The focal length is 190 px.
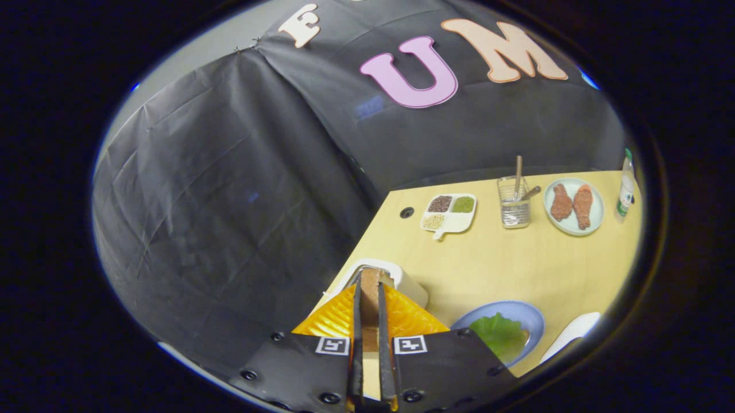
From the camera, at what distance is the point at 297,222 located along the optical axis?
715 mm

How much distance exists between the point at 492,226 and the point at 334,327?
481 mm

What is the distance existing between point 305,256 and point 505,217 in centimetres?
72.2

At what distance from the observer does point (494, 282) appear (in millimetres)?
318

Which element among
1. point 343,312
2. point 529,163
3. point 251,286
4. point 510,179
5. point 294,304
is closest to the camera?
point 343,312

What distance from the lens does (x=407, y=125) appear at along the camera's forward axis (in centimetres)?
64.1

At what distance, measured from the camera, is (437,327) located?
0.08 meters

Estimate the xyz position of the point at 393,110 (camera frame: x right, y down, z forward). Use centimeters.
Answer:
(7.8, -45.2, 61.4)

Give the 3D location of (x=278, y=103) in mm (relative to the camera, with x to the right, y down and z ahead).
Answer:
(-427, -571, 628)

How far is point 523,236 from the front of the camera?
344 mm

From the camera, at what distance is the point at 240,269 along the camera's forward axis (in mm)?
543

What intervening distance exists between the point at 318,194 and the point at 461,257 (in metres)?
0.62

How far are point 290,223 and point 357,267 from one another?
18.56 inches

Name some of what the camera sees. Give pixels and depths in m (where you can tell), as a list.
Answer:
- blue plate [531,316]
- wooden table [494,269]: 0.341 m
- leafy greens [499,332]: 0.204 m
- white toaster [410,284]: 0.297 m
- bottle [626,189]
- white tray [574,328]

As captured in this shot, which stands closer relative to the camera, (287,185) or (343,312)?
(343,312)

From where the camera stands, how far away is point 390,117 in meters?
0.64

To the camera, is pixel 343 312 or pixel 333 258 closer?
pixel 343 312

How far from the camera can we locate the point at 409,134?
67.0 centimetres
